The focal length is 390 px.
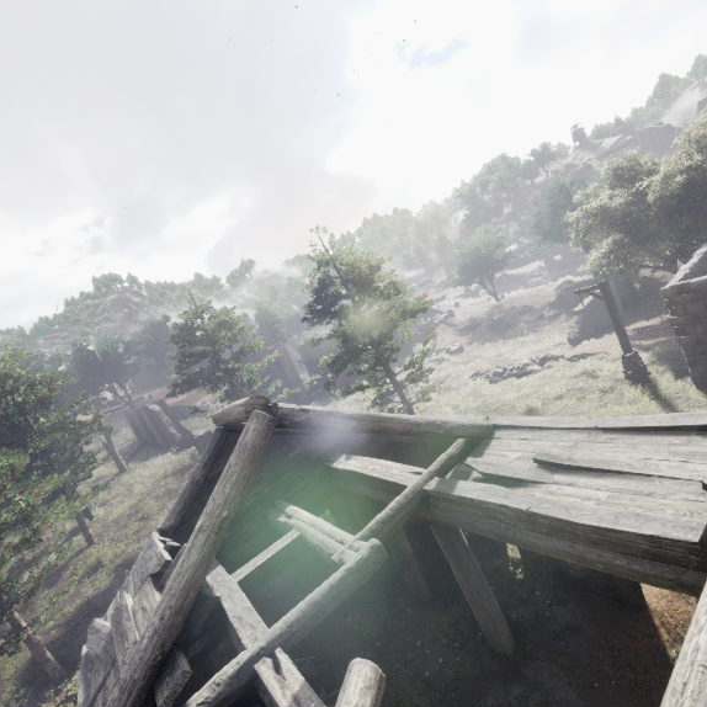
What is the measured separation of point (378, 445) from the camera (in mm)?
12664

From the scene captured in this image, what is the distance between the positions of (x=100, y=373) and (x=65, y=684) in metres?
58.9

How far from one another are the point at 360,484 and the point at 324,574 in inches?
141

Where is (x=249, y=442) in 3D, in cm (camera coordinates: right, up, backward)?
(-160, -139, -602)

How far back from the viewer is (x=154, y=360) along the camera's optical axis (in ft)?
212

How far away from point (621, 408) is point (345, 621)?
13.4 metres

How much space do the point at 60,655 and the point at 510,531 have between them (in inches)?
618

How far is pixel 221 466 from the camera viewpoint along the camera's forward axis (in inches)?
405

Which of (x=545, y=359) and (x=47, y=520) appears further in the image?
(x=545, y=359)

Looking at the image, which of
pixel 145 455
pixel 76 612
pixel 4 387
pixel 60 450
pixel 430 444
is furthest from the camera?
pixel 145 455

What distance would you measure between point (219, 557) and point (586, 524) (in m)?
8.42

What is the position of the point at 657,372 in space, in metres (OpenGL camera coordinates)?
(14.00, -0.93, -18.17)

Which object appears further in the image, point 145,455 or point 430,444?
point 145,455

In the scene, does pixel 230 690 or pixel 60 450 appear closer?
pixel 230 690

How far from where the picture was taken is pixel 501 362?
98.9 ft

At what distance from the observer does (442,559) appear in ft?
37.9

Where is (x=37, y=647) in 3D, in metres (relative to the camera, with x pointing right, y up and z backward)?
(-9.69, -9.03, -11.80)

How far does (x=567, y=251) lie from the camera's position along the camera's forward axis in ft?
256

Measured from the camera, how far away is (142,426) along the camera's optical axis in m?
40.5

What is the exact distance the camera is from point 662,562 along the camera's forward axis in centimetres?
457

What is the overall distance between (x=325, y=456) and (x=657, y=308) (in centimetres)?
3351

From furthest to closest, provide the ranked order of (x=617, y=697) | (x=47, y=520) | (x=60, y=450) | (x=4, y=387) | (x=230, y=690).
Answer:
1. (x=60, y=450)
2. (x=4, y=387)
3. (x=47, y=520)
4. (x=617, y=697)
5. (x=230, y=690)

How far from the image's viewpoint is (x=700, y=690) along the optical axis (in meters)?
3.00
